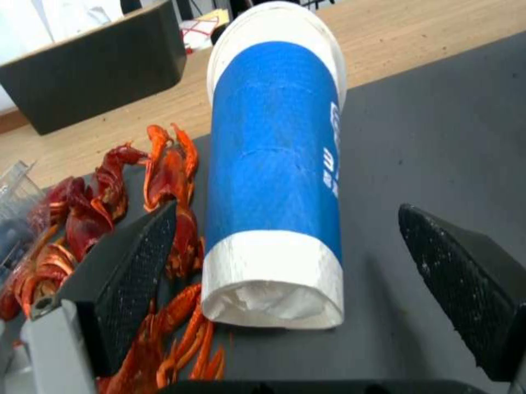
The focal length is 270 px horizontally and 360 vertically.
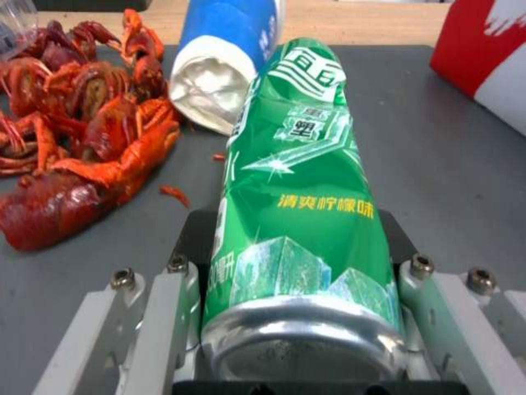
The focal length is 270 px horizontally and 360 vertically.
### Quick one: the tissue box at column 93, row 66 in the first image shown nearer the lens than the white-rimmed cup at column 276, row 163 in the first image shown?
No

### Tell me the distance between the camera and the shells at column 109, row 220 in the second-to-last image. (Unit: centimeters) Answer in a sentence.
The shells at column 109, row 220 in the second-to-last image is at a depth of 19.0cm.

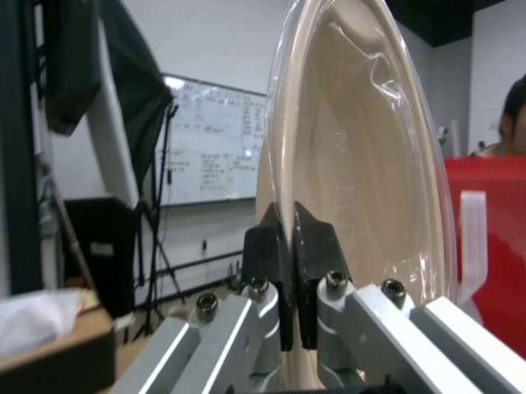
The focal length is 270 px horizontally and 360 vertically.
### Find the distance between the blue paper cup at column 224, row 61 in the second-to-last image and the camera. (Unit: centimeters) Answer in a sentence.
The depth of the blue paper cup at column 224, row 61 in the second-to-last image is 17.2cm.

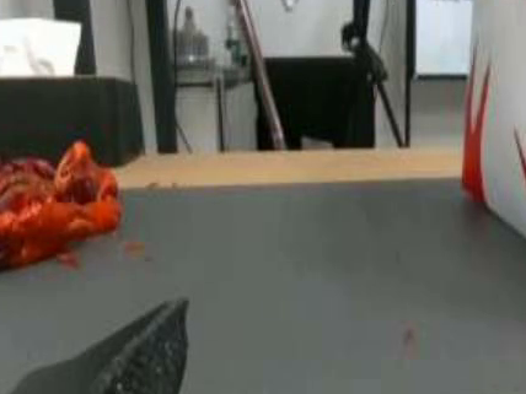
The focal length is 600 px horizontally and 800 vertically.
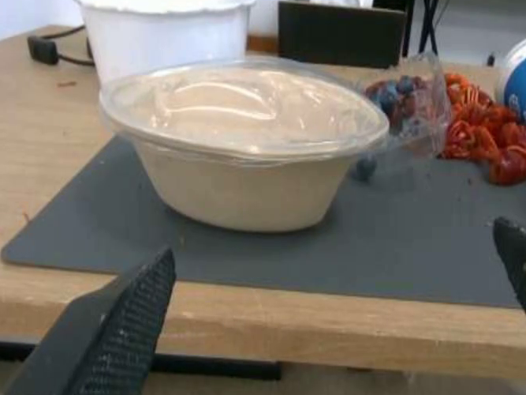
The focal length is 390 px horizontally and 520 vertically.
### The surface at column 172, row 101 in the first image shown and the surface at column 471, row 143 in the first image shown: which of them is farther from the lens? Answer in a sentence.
Given the surface at column 172, row 101 in the first image shown and the surface at column 471, row 143 in the first image shown, the farther one from the lens is the surface at column 172, row 101 in the first image shown.

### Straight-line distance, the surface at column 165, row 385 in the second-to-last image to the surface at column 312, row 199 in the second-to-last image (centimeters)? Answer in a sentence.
The distance separating the surface at column 165, row 385 in the second-to-last image and the surface at column 312, row 199 in the second-to-last image is roughly 41.2cm.

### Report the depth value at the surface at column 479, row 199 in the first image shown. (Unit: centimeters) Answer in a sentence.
From the lens, the surface at column 479, row 199 in the first image shown is about 14.9cm away.

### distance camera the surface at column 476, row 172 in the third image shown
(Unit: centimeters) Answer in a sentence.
The range from the camera to the surface at column 476, row 172 in the third image shown is 32.5cm.

